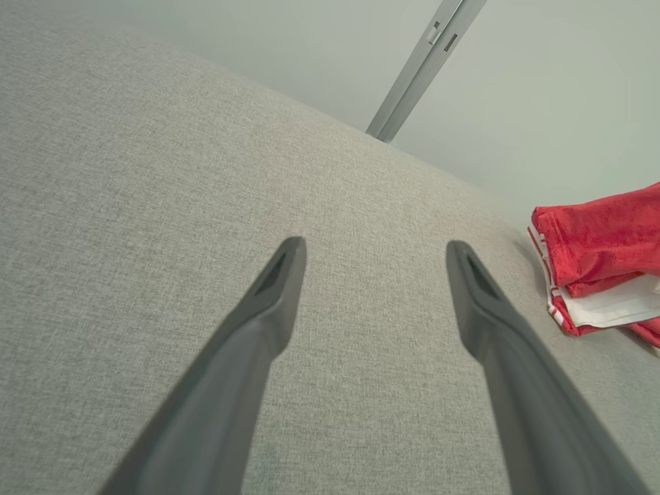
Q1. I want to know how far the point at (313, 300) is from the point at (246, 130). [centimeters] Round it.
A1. 16 centimeters.

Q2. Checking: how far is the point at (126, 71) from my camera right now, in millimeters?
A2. 282 millimeters.

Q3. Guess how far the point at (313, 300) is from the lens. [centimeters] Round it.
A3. 22 centimeters.

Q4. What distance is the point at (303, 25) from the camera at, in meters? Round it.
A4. 0.53 meters.

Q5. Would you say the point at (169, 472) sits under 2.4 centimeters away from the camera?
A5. No.

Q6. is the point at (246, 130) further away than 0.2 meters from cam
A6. Yes.

